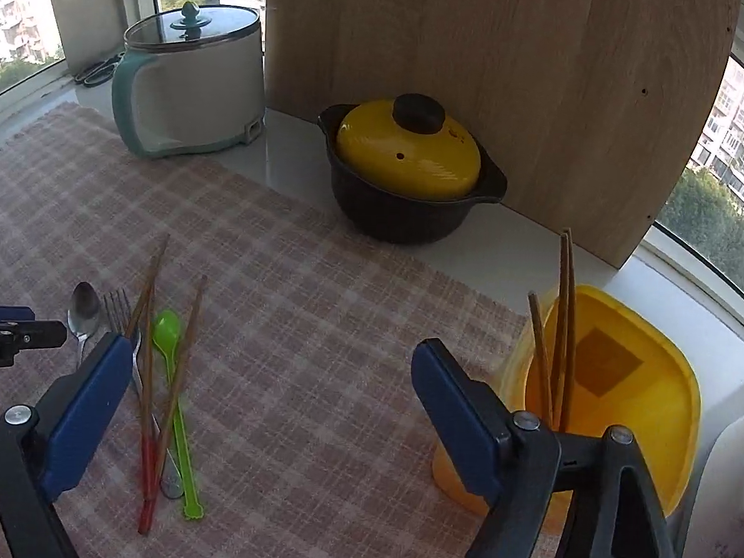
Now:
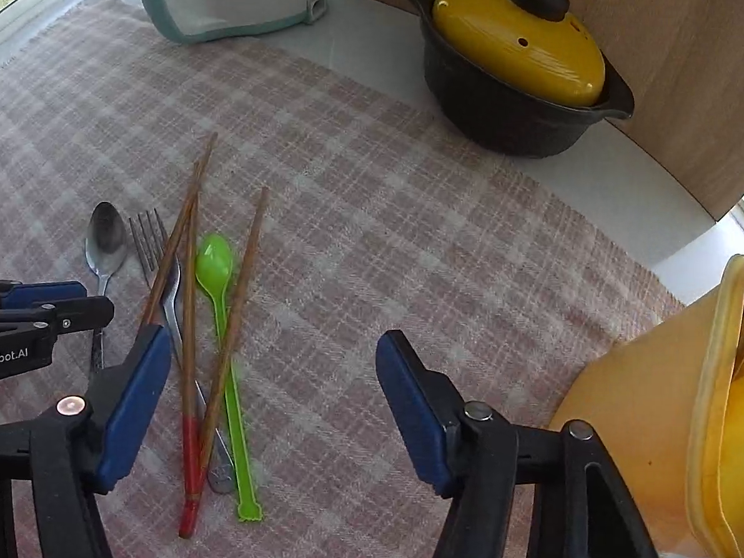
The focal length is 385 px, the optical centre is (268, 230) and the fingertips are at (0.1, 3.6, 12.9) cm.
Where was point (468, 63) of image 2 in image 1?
[357, 178]
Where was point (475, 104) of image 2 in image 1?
[365, 208]
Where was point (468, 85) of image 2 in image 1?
[358, 194]
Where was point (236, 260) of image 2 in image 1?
[182, 328]
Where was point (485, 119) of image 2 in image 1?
[375, 218]
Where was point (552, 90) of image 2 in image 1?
[428, 189]
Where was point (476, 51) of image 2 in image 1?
[365, 167]
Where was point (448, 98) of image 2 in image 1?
[347, 204]
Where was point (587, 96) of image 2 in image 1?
[461, 189]
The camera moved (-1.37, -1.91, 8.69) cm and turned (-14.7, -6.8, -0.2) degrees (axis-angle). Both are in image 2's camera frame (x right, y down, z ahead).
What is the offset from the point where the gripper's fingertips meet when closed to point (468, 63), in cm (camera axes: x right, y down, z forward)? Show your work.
Match in image 1: (357, 178)
Lens distortion: too large to triangulate
Estimated depth ≈ 19.8 cm
Right of the camera ≈ 12.3 cm
Down from the camera ≈ -10.3 cm
Offset = (right, down, depth) − fingertips = (12.3, -10.3, 19.8) − (0.1, 3.6, 12.9) = (12.2, -13.9, 6.9) cm
If I closed now, would that point be between the fingertips? no
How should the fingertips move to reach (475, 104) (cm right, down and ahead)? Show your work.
Match in image 1: (365, 208)
Lens distortion: too large to triangulate
Estimated depth ≈ 22.5 cm
Right of the camera ≈ 14.0 cm
Down from the camera ≈ -8.6 cm
Offset = (right, down, depth) − fingertips = (14.0, -8.6, 22.5) − (0.1, 3.6, 12.9) = (13.9, -12.2, 9.6) cm
If I closed now, would that point be between the fingertips? no
